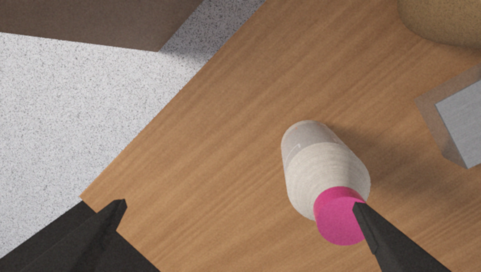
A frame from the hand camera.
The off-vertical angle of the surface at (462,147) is 90°.
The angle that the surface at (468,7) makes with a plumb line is 0°.
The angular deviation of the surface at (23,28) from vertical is 0°.
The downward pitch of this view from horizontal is 74°.
